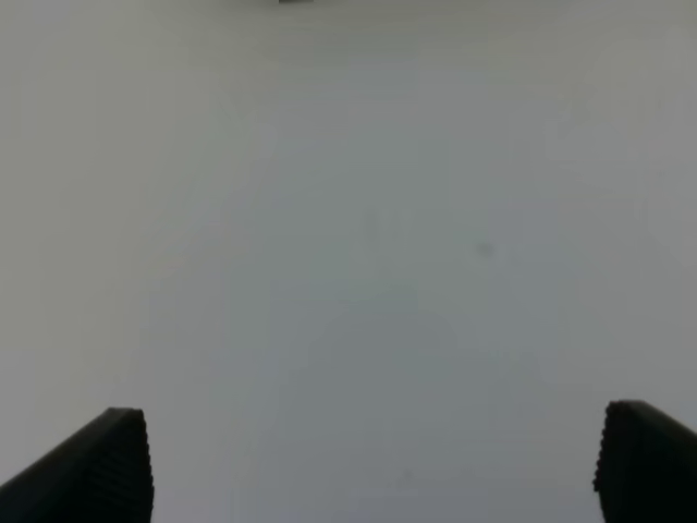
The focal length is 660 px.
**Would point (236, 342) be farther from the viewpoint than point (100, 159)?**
no

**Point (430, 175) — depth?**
Roughly 39.5 cm.

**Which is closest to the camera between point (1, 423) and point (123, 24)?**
Point (1, 423), I think.

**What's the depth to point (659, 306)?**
It's 35.3 cm away.

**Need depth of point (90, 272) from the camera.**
Estimated at 36.4 cm.

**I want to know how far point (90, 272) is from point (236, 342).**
Roughly 9.2 cm in a straight line.

